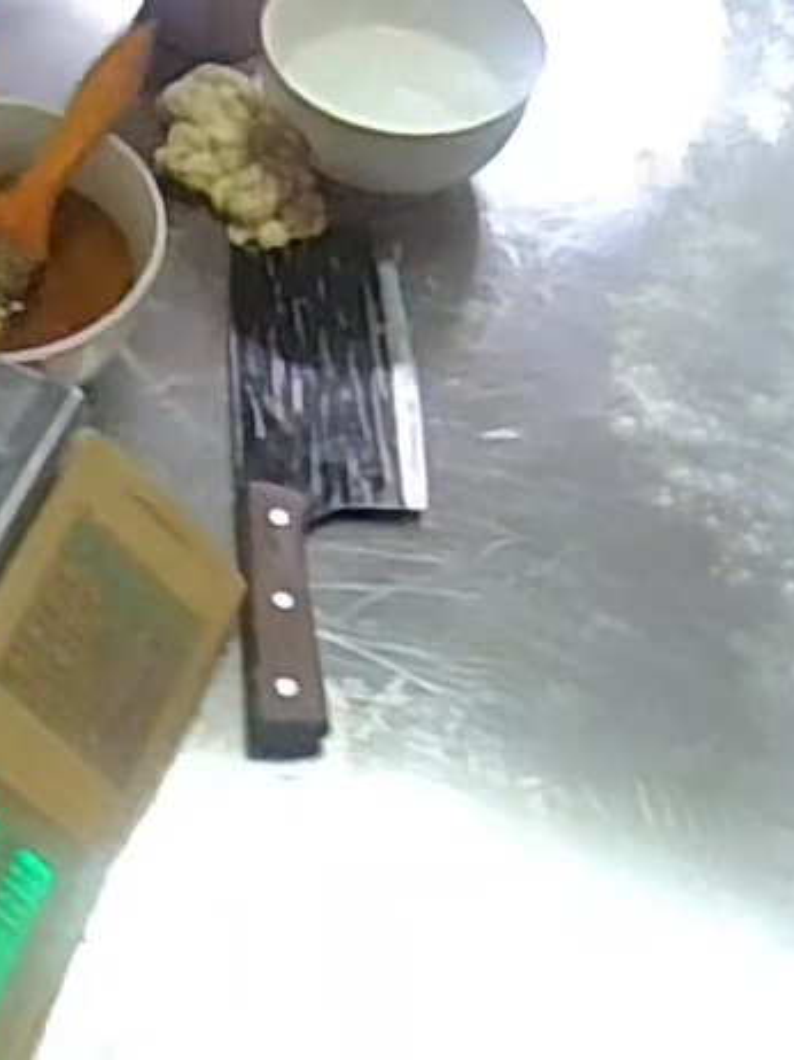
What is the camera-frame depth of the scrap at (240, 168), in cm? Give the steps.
Opposite edges: (175, 81), (300, 242)
Actual size parallel to the image plane ≈ 10.2 cm
Size in pixels = √((300 − 175)² + (242 − 81)²) = 204 px
Focal length ≈ 1510 px
Distance from the camera = focal length × actual size ÷ size in pixels = 1510 × 10.2 ÷ 204 = 75.5 cm
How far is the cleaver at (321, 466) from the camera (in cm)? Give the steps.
Opposite edges: (297, 245), (317, 755)
Actual size parallel to the image plane ≈ 22.5 cm
Size in pixels = √((317 − 297)² + (755 − 245)²) = 510 px
Distance from the camera = focal length × actual size ÷ size in pixels = 1510 × 22.5 ÷ 510 = 66.6 cm
